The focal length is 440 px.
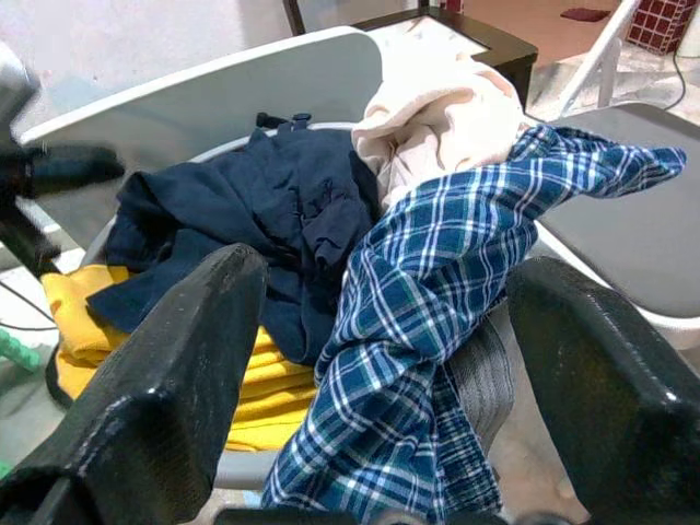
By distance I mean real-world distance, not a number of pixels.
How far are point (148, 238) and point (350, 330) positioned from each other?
0.253m

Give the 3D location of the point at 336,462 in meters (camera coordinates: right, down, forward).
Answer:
(-0.005, 0.080, 0.171)

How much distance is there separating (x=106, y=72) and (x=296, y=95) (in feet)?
2.922

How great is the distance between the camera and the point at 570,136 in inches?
9.59

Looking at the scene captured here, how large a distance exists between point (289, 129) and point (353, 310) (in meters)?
0.263

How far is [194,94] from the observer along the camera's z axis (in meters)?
0.425

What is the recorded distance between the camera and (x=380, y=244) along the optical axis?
0.204 m

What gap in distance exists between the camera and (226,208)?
328mm

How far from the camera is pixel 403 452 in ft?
0.583

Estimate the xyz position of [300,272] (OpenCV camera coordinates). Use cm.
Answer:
(-3.4, 1.1, 30.2)

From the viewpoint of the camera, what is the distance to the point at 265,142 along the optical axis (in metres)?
0.370

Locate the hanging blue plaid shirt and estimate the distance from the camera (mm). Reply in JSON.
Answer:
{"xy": [439, 327], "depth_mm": 177}

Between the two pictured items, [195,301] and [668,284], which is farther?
[668,284]

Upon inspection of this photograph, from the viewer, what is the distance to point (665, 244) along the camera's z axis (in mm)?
484

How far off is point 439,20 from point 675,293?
83.8 centimetres

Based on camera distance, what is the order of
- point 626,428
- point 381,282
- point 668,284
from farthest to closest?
1. point 668,284
2. point 381,282
3. point 626,428

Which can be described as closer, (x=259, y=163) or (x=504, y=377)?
(x=504, y=377)

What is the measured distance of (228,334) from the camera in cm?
7.9
